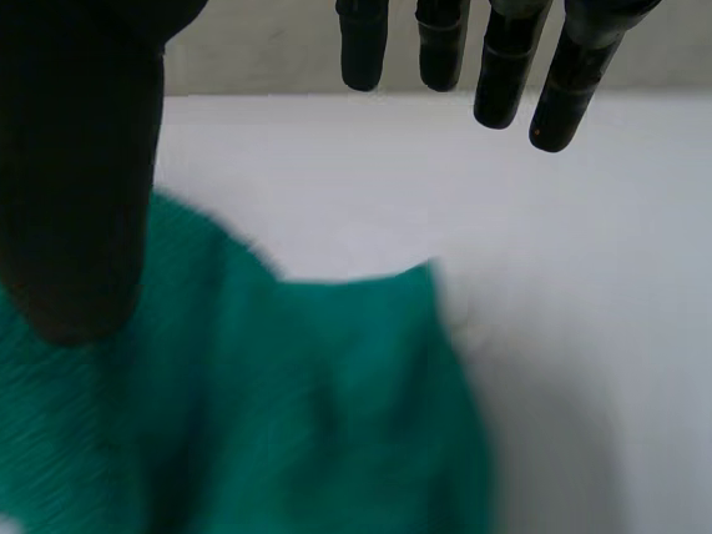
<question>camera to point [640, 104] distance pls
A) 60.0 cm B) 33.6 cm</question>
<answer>A)</answer>
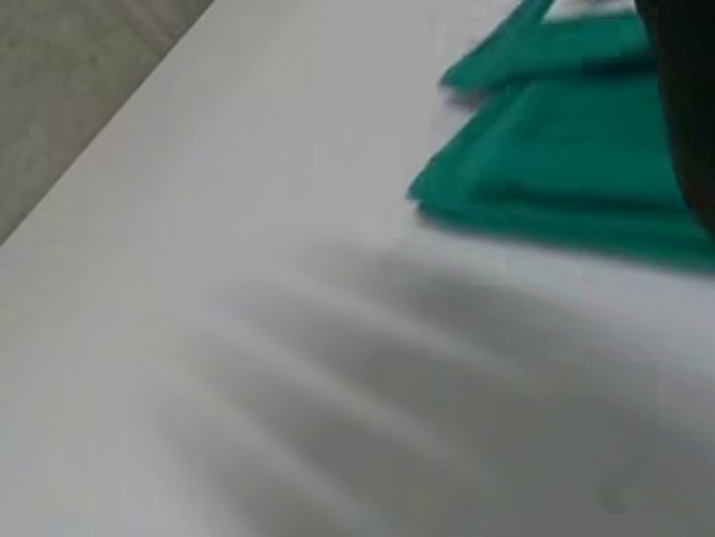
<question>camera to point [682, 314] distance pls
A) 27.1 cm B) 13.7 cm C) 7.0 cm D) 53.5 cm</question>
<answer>A)</answer>
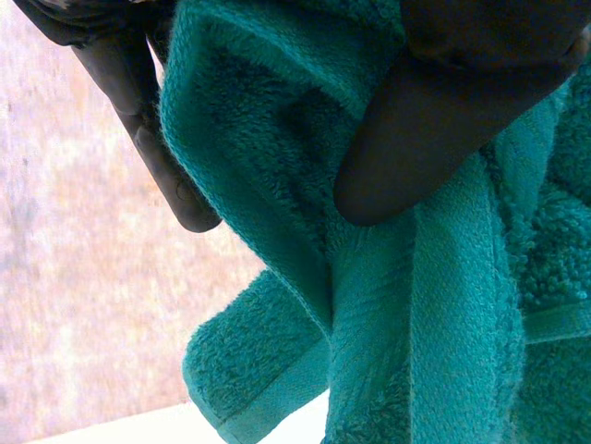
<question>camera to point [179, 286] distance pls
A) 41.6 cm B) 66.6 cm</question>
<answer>B)</answer>
